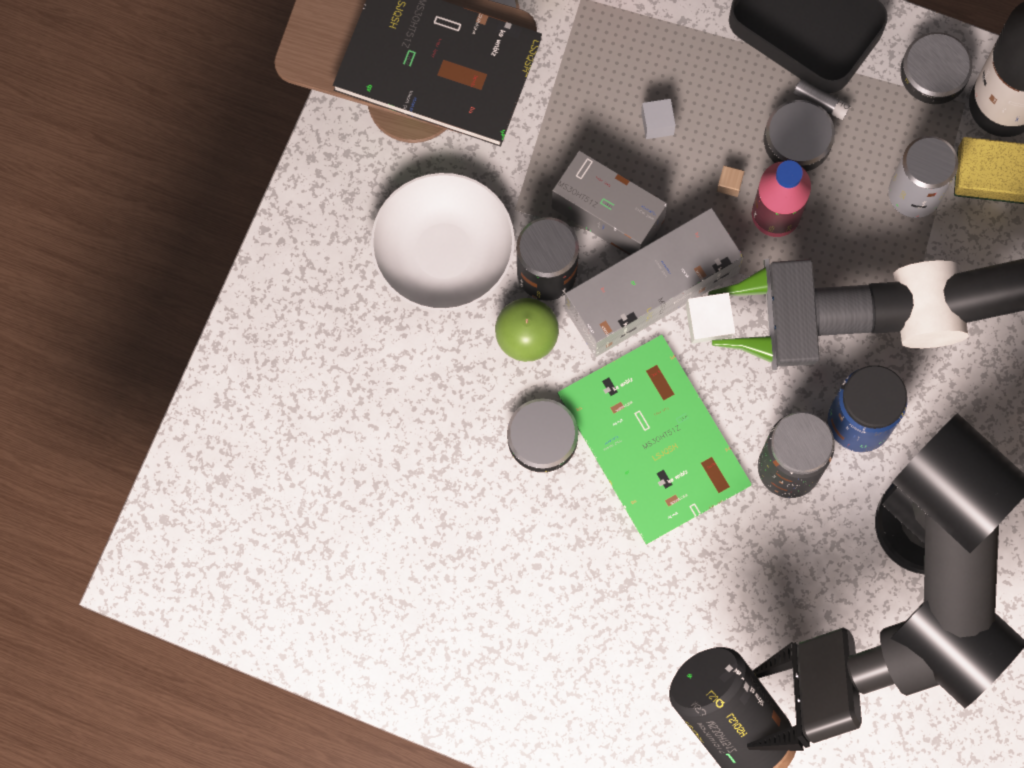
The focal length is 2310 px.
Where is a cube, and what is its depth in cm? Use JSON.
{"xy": [710, 318], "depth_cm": 268.1}
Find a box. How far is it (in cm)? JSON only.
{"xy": [653, 282], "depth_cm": 275.7}
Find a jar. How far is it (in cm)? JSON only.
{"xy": [867, 408], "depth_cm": 265.4}
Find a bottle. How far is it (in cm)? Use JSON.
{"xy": [781, 198], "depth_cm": 272.7}
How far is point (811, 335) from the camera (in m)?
2.679
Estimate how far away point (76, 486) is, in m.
3.495
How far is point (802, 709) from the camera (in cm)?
237.7
